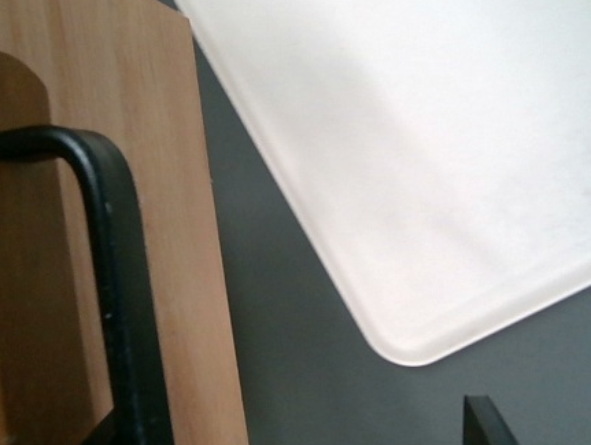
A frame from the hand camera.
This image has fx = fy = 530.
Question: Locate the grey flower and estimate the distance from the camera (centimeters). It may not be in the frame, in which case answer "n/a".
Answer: n/a

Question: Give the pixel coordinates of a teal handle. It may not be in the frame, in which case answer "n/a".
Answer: n/a

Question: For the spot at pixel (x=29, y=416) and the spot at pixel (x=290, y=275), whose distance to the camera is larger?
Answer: spot at pixel (x=290, y=275)

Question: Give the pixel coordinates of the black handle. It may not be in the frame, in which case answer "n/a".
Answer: (x=124, y=348)

